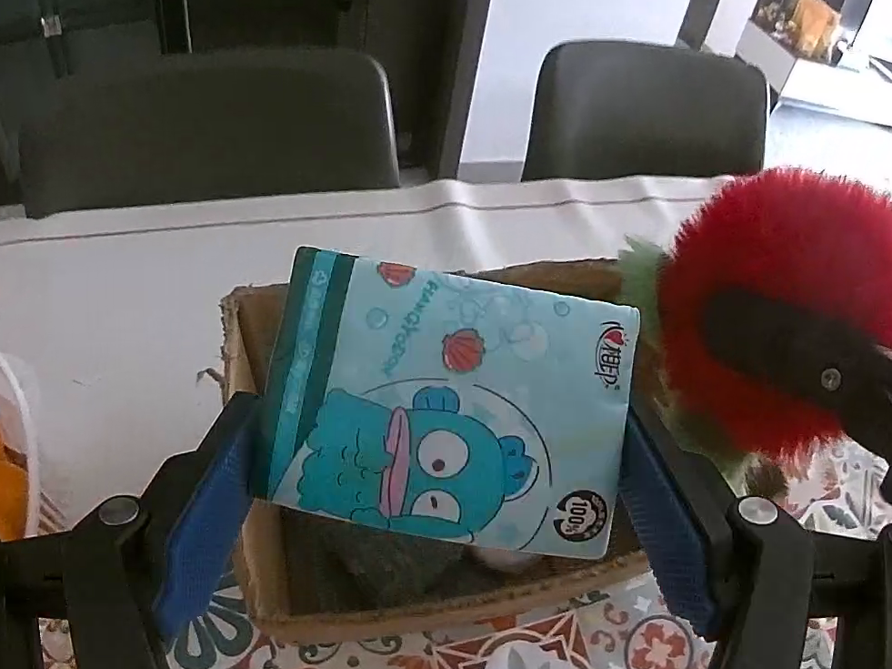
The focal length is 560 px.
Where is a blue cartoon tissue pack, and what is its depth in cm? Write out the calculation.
Pixel: (440, 406)
Edges: (424, 536), (471, 278)
Apparent size = √((471 - 424)² + (536 - 278)²) = 262 px
True size ≈ 4.9 cm
Depth = focal length × true size / apparent size = 560 × 4.9 / 262 = 10.5 cm
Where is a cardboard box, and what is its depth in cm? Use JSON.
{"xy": [263, 603], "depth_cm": 15.8}
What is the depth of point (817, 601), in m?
0.06
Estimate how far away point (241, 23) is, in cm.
224.5
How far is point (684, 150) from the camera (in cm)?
63.8
